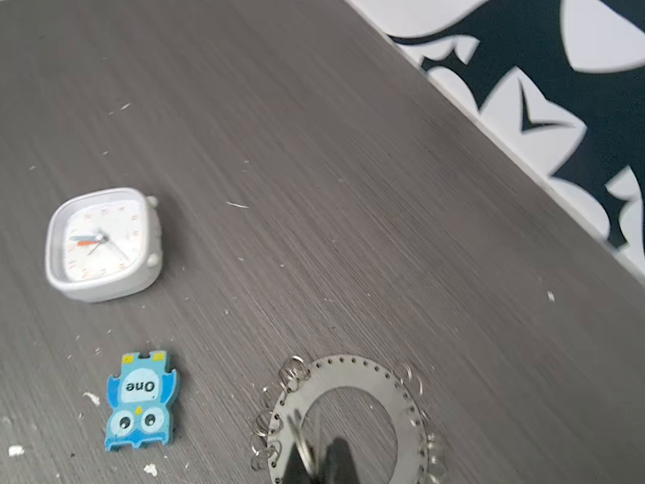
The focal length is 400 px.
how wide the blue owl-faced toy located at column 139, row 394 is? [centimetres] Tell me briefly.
roughly 5.0cm
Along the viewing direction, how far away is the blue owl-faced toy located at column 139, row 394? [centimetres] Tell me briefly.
It's roughly 32.8cm from the lens.
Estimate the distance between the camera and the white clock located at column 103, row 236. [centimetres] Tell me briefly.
Roughly 36.8cm.
